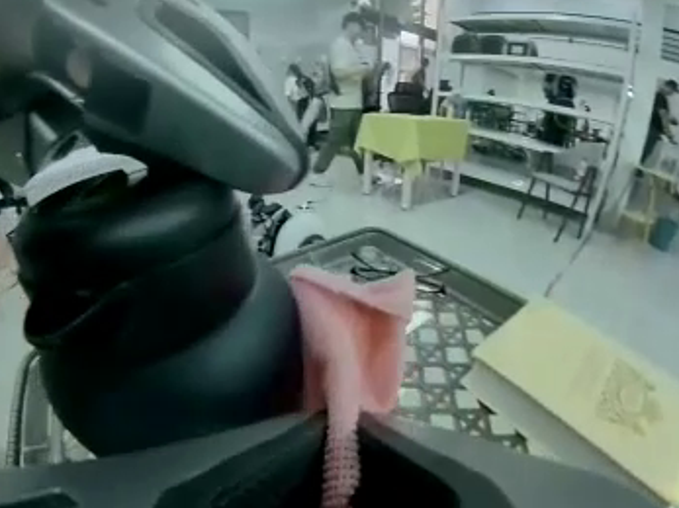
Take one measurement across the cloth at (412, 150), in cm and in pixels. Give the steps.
Real size ≈ 42.9 cm
Opposite edges: (411, 173), (414, 116)
Size in the image = √((414 - 411)² + (173 - 116)²) = 57 px
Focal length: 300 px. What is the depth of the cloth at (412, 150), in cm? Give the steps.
Distance = focal length · real size / size in the image = 300 · 42.9 / 57 = 225.8 cm
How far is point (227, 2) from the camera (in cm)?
371.5
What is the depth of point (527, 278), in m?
1.580
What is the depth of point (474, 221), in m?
2.273
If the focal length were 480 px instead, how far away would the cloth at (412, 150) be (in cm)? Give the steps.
Distance = focal length · real size / size in the image = 480 · 42.9 / 57 = 361.3 cm
